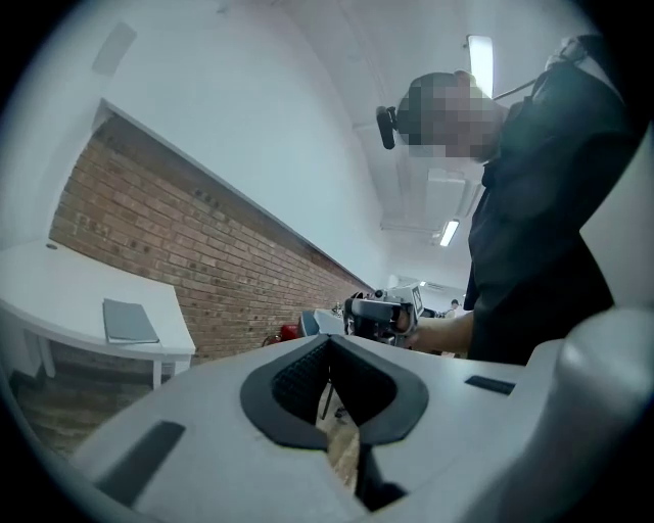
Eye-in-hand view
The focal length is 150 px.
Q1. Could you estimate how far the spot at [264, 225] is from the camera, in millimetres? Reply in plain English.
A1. The distance from the camera to the spot at [264, 225] is 1165 mm.

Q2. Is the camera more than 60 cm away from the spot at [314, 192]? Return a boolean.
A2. true

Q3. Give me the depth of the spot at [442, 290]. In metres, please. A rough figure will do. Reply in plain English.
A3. Measured from the camera, the spot at [442, 290] is 4.14 m away.

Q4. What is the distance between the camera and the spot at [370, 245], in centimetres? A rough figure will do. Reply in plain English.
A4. From the lens, the spot at [370, 245] is about 311 cm away.

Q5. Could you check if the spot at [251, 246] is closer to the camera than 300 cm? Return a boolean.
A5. true

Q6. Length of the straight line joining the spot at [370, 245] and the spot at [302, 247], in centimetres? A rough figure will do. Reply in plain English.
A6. The Euclidean distance from the spot at [370, 245] to the spot at [302, 247] measures 190 cm.

